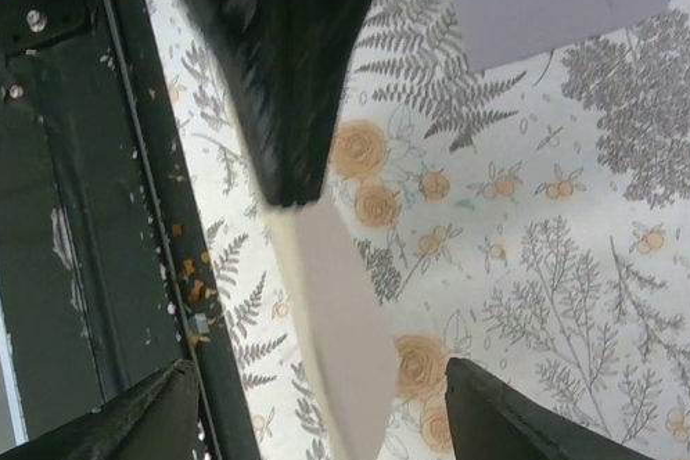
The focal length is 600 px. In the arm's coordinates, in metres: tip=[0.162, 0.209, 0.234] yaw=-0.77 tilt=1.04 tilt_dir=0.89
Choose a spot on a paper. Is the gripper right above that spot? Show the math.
Paper: pixel (535, 4)
Going straight down, the gripper lands at: (380, 387)
Gap right in the image ≈ 0.106 m
Gap up in the image ≈ 0.242 m
Image right, in the arm's axes = (cos(yaw), sin(yaw)) = (cos(-0.77), sin(-0.77)) = (0.718, -0.696)
Image up, in the arm's axes = (-sin(yaw), cos(yaw)) = (0.696, 0.718)
Move = gap right × image right + gap up × image up = 0.106 × (0.718, -0.696) + 0.242 × (0.696, 0.718) = (0.245, 0.100) m
Goal = tip + move = (0.162, 0.209) + (0.245, 0.100) = (0.407, 0.309) m
Length of the move = √(0.245² + 0.100²) = 0.265 m
Lined up (within 0.02 m)? 0.265 ≥ 0.02, so no
